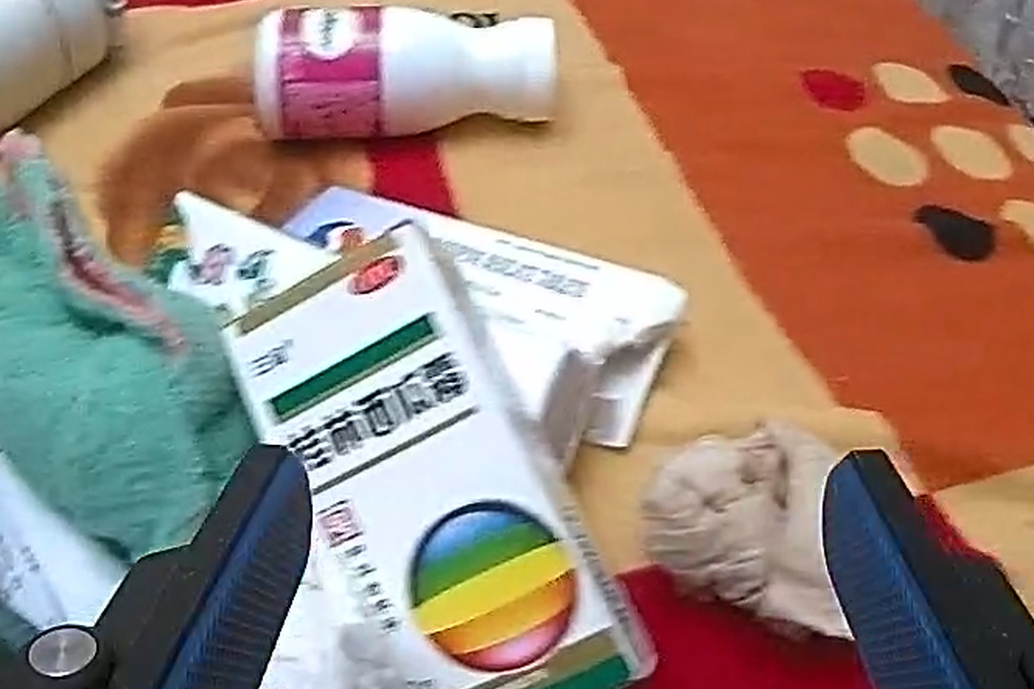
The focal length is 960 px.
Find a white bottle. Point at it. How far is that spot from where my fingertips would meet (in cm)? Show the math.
Where the fingertips would meet: pixel (565, 485), depth ≈ 13.1 cm
White bottle: pixel (331, 72), depth ≈ 33.0 cm
Forward = object depth − fingertip depth = 33.0 − 13.1 = 19.9 cm
Right of the fingertips ≈ -8.3 cm
Down from the fingertips ≈ -9.3 cm
Total distance = √(forward² + right² + down²) = √(19.9² + (-8.3)² + (-9.3)²) = 23.5 cm
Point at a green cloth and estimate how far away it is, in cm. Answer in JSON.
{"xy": [98, 381], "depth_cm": 18.2}
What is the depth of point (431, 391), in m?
0.188
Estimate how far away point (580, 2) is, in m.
0.454
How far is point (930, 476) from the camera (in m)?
0.251
